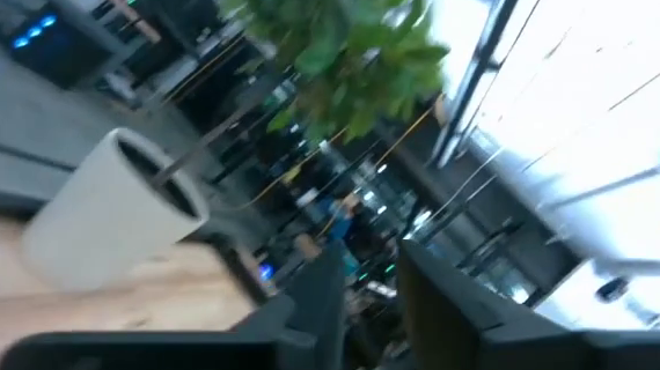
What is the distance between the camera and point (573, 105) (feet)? I'd say 10.6 ft.
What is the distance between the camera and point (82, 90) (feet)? I'd say 11.6 ft.
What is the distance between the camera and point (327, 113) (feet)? I'd say 1.3 ft.
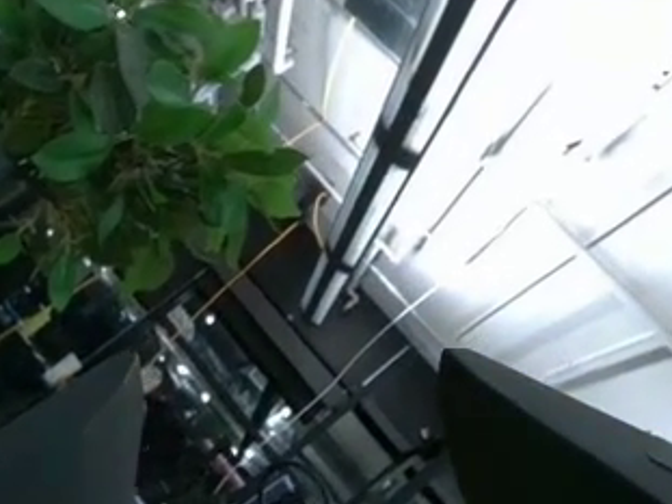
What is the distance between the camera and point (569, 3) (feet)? I'd say 8.8 ft.
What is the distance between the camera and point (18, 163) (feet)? I'd say 1.2 ft.
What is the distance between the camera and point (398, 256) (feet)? I'd say 16.3 ft.
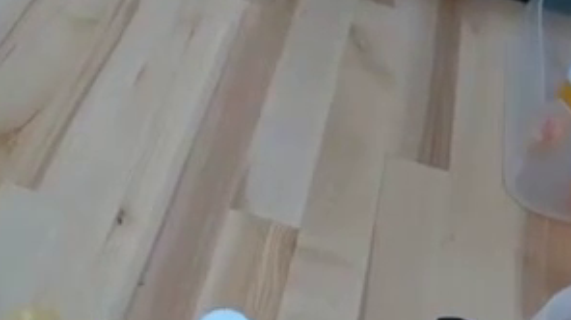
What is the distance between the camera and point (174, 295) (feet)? I'd say 1.1 ft.
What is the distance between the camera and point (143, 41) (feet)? I'd say 1.5 ft.
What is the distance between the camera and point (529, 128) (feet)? I'd say 1.4 ft.
